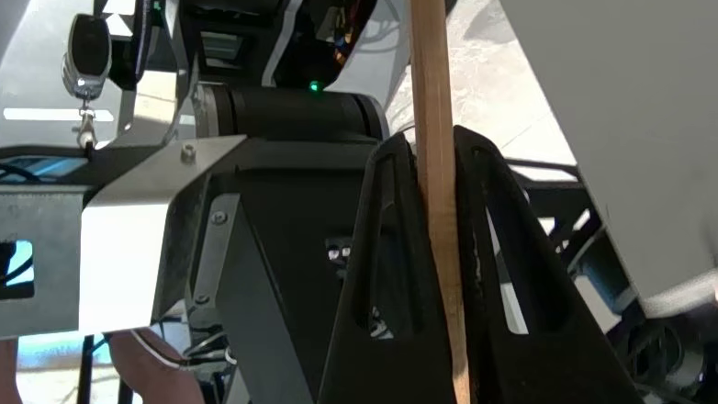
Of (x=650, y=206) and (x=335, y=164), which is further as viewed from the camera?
(x=335, y=164)

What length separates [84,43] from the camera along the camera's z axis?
425 millimetres

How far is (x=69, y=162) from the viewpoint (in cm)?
39.4

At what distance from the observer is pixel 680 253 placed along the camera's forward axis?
0.472ft

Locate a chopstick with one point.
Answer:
(435, 118)

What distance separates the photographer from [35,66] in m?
0.72

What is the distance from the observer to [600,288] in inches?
24.10

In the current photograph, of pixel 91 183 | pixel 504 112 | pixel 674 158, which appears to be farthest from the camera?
pixel 504 112

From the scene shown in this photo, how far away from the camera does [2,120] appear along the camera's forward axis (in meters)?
0.79

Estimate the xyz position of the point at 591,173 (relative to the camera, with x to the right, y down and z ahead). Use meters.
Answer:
(0.066, -0.008, 0.164)

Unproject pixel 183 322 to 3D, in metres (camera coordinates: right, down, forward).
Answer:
(-0.148, 0.102, 0.513)

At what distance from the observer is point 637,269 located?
0.15 metres

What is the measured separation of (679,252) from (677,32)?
0.06 metres

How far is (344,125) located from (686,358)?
1.214ft

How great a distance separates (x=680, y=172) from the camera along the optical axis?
0.473 feet

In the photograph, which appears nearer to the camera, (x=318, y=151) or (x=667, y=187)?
(x=667, y=187)

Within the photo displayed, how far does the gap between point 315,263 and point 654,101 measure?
0.27m

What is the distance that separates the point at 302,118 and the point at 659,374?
1.318 feet
